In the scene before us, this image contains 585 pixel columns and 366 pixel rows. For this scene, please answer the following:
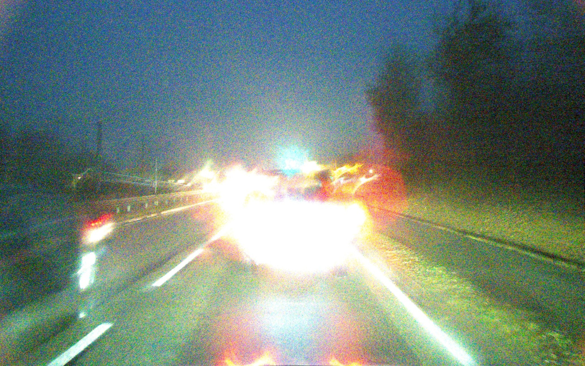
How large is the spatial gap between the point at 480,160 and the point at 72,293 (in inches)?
784

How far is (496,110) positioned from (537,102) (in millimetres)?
2884

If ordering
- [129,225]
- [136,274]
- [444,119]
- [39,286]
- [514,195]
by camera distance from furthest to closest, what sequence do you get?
[444,119]
[514,195]
[129,225]
[136,274]
[39,286]

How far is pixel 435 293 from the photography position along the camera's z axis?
22.0ft

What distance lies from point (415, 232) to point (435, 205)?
10.3 m

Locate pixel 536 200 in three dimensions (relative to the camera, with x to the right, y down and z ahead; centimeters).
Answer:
(798, 65, 1643)

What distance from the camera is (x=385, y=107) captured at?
117ft

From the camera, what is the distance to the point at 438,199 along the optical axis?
25640 millimetres

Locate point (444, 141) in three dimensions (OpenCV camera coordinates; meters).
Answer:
(8.43, -2.08, 28.07)

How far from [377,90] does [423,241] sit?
76.7 feet

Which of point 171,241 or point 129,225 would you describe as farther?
point 129,225

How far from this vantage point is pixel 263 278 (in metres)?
7.64

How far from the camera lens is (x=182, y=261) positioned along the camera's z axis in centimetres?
942

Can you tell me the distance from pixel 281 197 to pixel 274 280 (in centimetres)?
119

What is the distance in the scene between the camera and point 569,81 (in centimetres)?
1716

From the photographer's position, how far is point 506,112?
22.0m

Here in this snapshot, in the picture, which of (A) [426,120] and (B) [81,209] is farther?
(A) [426,120]

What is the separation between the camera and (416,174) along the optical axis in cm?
3391

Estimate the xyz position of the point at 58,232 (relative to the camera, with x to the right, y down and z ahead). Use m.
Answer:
(-2.66, 0.56, 5.48)

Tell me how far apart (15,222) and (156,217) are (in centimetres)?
1587

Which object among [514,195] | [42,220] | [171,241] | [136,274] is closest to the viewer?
[42,220]

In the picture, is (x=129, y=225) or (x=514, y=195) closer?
(x=129, y=225)

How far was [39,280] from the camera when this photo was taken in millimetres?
5006
